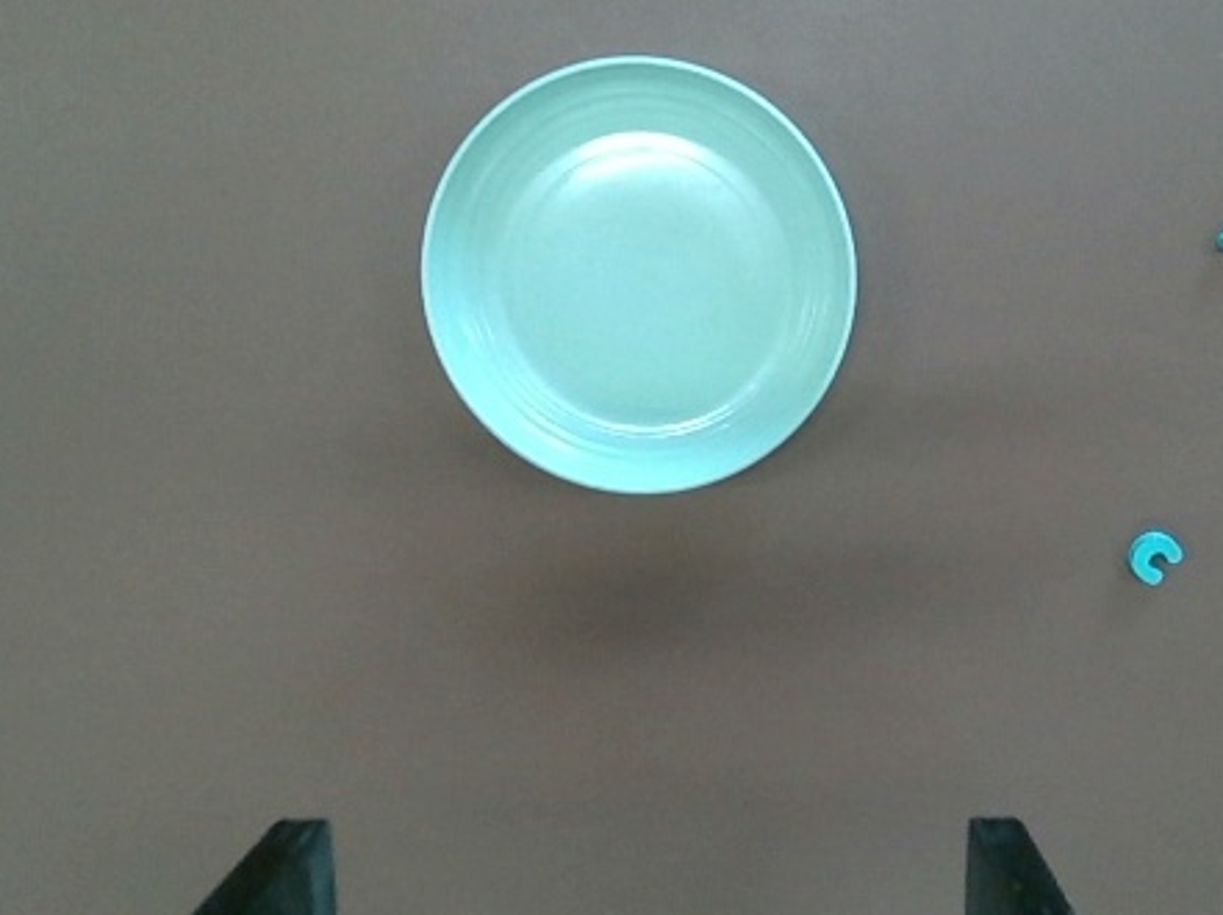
**Would the plain mint-green plate located at (x=636, y=237) make it through a 10 inches-wide passage?**
Yes.

